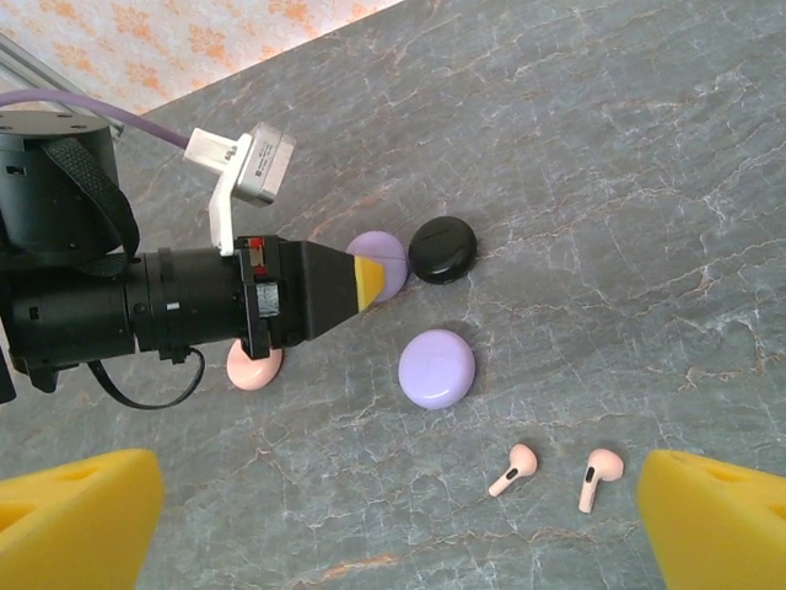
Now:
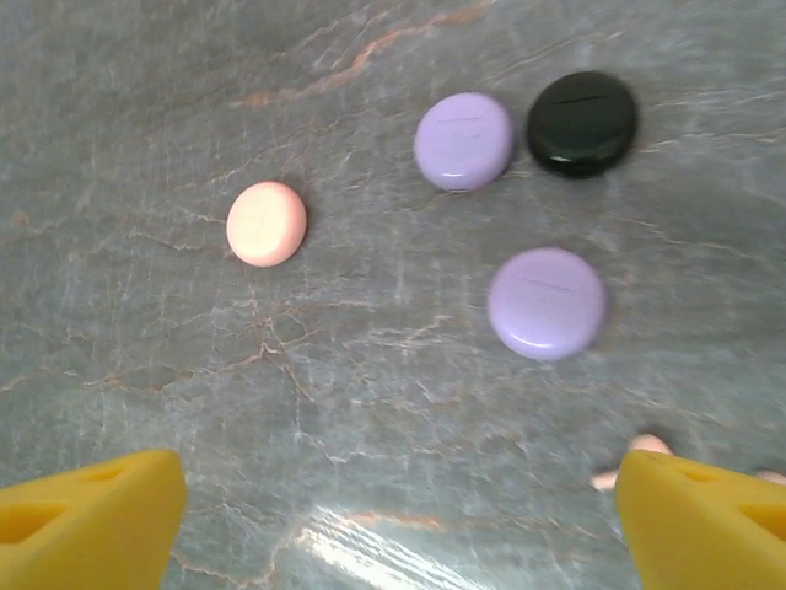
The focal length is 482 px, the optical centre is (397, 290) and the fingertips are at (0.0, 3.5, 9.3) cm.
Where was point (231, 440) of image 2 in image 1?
[236, 532]
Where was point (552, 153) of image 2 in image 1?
[425, 269]
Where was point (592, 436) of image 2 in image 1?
[486, 458]
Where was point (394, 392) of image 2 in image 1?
[351, 461]
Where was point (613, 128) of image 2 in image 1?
[457, 246]
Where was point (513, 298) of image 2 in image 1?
[411, 368]
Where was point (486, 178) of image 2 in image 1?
[390, 295]
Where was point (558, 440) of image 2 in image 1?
[465, 467]
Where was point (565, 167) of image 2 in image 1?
[440, 277]
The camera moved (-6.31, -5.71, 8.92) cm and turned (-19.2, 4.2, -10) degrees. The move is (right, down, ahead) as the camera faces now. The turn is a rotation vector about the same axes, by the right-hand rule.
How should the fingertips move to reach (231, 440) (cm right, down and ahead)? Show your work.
Same point in image 1: (236, 532)
Lens distortion: small
Without the rotation = (236, 532) rotated by (19.2, -4.2, 10) degrees = (189, 326)
Shift in y = 326 - 440 = -114 px
Pixels from centre = 326 - 290 = 36 px
Depth = (focal length · move down - pixels from centre · move ahead) / shift = (482 · (-5.71) - 36 · 8.92) / (-114) = (-2752.22 - 321.12) / (-114) = -3073.34 / (-114) = 27.0 cm
Right of the camera = (x - centre x) · depth / focal length = (231 - 397) · 27.0 / 482 = -9.3 cm
Down from the camera = (y - centre y) · depth / focal length = (440 - 290) · 27.0 / 482 = 8.4 cm
Offset = (right, down, depth) - fingertips = (-9.3, 8.4, 27.0) - (0.0, 3.5, 9.3) = (-9.3, 4.9, 17.7) cm
Would closing now pinch that exact spot? no
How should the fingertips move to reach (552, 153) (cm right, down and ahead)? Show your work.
Same point in image 1: (425, 269)
Lens distortion: small
Without the rotation = (425, 269) rotated by (19.2, -4.2, 10) degrees = (409, 102)
Shift in x = 409 - 552 = -143 px
Pixels from centre = 409 - 397 = 12 px
Depth = (focal length · move right - pixels from centre · move ahead) / shift = (482 · (-6.31) - 12 · 8.92) / (-143) = (-3041.42 - 107.04) / (-143) = -3148.46 / (-143) = 22.0 cm
Right of the camera = (x - centre x) · depth / focal length = (552 - 397) · 22.0 / 482 = 7.1 cm
Down from the camera = (y - centre y) · depth / focal length = (153 - 290) · 22.0 / 482 = -6.3 cm
Offset = (right, down, depth) - fingertips = (7.1, -6.3, 22.0) - (0.0, 3.5, 9.3) = (7.1, -9.8, 12.7) cm
Would closing now pinch that exact spot? no
